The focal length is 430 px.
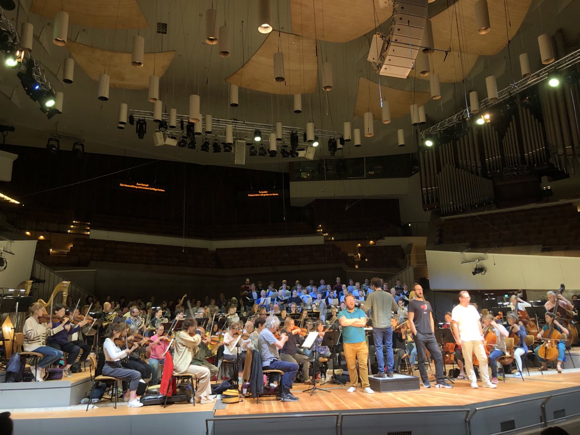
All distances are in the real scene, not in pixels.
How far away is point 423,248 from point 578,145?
29.1 ft

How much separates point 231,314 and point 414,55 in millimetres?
6048

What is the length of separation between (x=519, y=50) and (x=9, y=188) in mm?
18271

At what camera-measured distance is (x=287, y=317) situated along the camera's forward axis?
24.3ft

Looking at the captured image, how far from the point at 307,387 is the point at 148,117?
32.2ft

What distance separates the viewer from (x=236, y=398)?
19.5 feet

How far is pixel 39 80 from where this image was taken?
10148mm

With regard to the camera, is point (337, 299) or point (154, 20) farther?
point (337, 299)

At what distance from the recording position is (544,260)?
40.6 feet

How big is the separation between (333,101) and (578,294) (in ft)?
30.8

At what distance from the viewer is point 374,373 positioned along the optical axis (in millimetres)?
7648

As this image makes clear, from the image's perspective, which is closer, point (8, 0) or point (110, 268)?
point (8, 0)

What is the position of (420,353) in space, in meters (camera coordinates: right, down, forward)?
(1.93, 2.01, 6.29)

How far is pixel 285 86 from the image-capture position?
11.8m

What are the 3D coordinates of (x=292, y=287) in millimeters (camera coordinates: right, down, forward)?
(93, 2973, 18094)

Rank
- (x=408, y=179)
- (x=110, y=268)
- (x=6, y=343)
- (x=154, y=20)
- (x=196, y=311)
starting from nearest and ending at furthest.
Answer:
(x=6, y=343) → (x=154, y=20) → (x=196, y=311) → (x=110, y=268) → (x=408, y=179)

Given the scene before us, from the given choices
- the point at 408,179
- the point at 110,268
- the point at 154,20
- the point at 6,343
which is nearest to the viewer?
the point at 6,343

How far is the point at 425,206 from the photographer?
16.4 m

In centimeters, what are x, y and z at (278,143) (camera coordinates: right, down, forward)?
(-46, -302, 1728)

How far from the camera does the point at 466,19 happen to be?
31.5 feet

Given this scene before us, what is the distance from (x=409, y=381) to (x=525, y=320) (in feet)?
12.7

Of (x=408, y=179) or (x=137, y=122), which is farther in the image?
(x=408, y=179)

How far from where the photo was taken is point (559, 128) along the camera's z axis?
1123cm
